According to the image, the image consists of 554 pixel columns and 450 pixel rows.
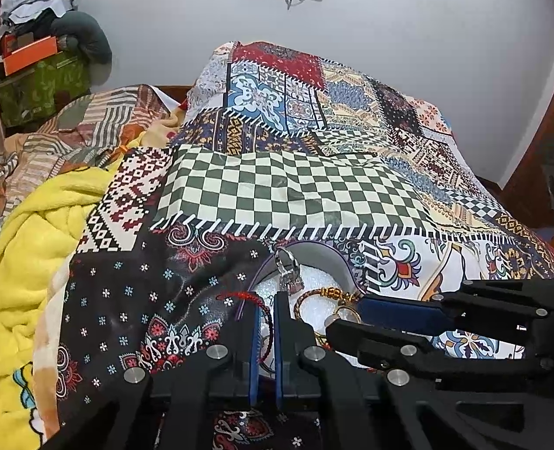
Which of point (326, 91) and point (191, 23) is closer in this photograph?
point (326, 91)

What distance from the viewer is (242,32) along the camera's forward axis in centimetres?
109.1

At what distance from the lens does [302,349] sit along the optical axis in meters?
0.081

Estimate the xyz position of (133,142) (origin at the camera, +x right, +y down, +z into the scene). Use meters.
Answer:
(-0.274, -0.159, 0.444)

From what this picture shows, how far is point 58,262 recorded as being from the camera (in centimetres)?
20.8

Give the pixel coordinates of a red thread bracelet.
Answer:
(243, 297)

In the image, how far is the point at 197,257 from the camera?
0.176 metres

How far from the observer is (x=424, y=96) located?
4.342 ft

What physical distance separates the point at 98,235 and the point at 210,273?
106 millimetres

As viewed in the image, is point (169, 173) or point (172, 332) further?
point (169, 173)

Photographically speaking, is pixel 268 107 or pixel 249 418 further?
pixel 268 107

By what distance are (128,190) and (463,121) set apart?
6.465 feet

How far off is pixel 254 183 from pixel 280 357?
0.581 feet

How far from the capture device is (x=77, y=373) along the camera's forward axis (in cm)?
12.9

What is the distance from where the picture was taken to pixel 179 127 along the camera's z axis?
46.1 cm

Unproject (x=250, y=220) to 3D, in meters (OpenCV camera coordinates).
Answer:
(-0.021, -0.004, 0.211)

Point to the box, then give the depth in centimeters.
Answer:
[322, 257], 17.5 centimeters

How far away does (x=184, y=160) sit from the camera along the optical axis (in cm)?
24.1

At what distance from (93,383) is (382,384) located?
0.589 ft

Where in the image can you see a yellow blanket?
(38,235)
